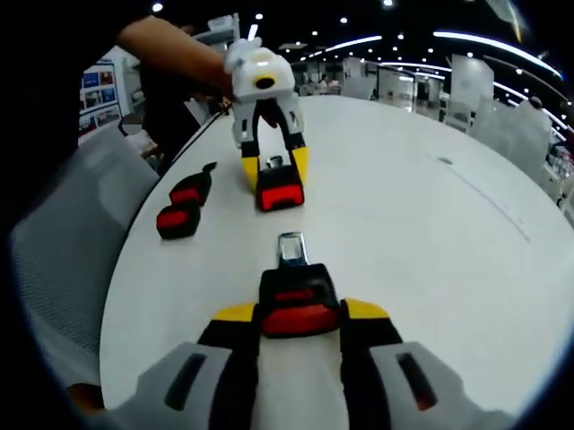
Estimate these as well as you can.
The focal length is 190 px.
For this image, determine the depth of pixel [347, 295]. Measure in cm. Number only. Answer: 13.0
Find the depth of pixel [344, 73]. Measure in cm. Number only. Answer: 450.4
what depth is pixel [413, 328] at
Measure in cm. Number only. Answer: 9.9
